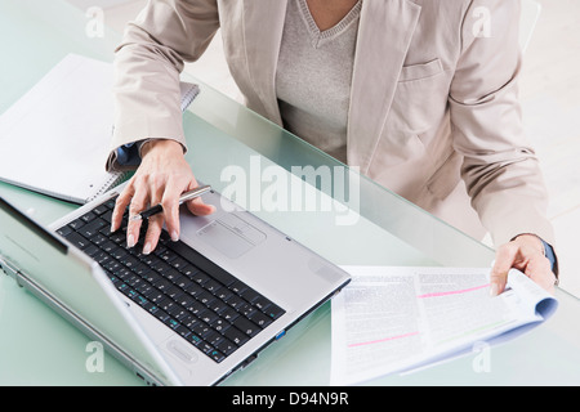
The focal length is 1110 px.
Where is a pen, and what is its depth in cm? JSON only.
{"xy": [181, 201], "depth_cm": 134.5}
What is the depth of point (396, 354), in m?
1.23
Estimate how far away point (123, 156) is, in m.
1.42
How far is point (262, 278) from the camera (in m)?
1.27
